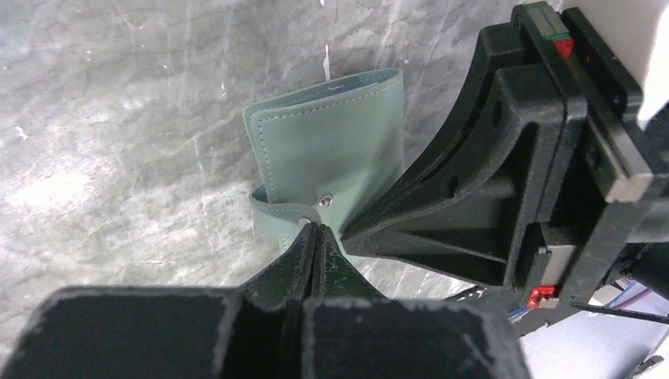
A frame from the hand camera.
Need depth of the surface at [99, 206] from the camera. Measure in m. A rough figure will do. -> 0.15 m.
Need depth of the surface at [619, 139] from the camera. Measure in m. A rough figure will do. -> 0.08 m.
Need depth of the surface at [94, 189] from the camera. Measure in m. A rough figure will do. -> 0.15 m.
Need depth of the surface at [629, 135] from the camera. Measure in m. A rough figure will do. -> 0.08 m.
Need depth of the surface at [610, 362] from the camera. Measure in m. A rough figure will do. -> 0.61 m.
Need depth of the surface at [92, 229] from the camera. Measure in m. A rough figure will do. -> 0.15 m.
